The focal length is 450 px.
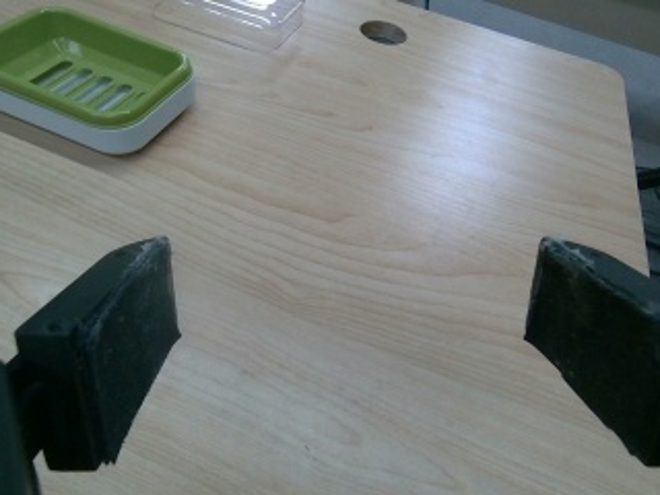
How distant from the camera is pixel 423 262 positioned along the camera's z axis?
27.1 cm

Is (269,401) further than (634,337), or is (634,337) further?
(269,401)

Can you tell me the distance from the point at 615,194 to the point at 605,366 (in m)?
0.311

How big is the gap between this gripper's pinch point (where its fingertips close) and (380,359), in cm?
12.7

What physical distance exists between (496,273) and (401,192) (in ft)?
0.269

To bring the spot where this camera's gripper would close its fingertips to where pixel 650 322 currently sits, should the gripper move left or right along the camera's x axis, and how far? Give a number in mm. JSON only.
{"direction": "right", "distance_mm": 41}

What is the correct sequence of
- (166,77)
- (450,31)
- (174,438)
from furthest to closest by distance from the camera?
(450,31) → (166,77) → (174,438)

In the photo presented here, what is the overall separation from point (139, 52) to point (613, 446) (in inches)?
14.91

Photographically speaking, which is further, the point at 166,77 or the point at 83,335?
the point at 166,77

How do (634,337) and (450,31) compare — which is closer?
(634,337)

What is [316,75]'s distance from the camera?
0.387 m

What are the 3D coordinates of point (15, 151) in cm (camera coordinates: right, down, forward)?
(-20.4, -6.2, 28.6)

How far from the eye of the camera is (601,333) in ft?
0.256

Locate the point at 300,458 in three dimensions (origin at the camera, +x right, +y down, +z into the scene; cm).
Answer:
(-1.3, 9.2, 19.4)

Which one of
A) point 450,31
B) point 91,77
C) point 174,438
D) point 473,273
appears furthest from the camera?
point 450,31

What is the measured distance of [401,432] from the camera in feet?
0.679

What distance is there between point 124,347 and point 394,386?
168mm

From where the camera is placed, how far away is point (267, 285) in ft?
0.811

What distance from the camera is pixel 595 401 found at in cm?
8.1

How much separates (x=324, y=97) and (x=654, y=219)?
53.58 inches

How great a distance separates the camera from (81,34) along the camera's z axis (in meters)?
0.327

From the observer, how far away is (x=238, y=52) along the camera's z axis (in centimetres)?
39.6

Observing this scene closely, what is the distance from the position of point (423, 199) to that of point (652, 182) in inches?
47.73

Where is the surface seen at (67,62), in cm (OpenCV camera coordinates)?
(-19.5, -13.7, 32.9)

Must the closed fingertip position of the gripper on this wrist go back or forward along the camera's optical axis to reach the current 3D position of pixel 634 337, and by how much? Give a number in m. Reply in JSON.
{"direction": "back", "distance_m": 0.041}

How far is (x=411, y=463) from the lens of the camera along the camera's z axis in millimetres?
199

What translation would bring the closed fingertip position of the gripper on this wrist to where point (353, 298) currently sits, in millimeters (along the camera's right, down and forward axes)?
(5, 20, 137)
